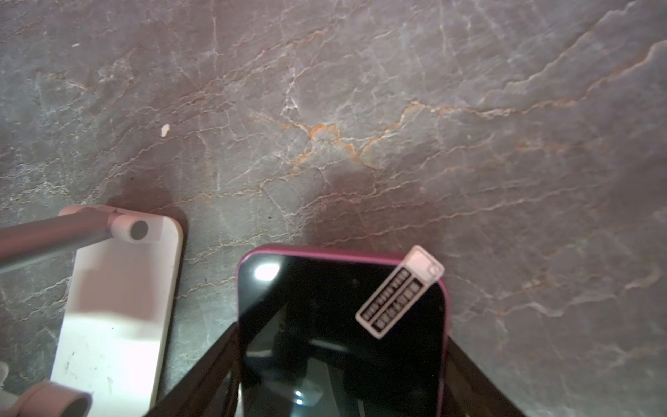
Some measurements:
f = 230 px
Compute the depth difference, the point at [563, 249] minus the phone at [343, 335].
24 millimeters
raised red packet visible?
No
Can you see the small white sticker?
Yes
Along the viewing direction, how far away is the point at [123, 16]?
155 millimeters
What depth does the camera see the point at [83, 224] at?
102 millimeters
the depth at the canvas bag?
Not found
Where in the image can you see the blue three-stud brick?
No blue three-stud brick visible
